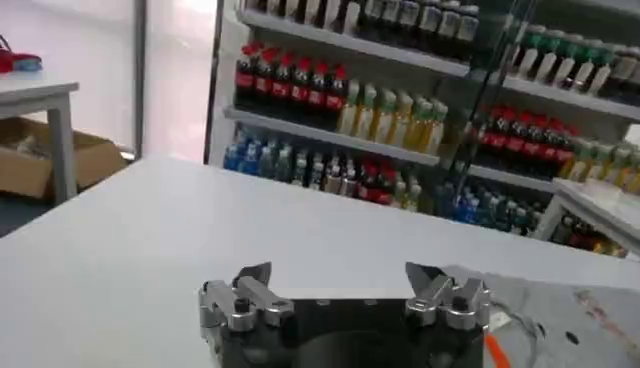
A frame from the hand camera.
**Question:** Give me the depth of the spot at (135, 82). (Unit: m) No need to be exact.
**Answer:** 1.87 m

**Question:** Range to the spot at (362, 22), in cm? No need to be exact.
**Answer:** 123 cm

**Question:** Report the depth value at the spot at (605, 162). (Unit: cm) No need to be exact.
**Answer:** 136 cm

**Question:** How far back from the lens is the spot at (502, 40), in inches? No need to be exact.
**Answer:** 42 in

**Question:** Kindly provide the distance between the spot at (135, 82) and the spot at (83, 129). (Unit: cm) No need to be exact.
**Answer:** 49 cm

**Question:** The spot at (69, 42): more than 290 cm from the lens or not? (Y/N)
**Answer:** N

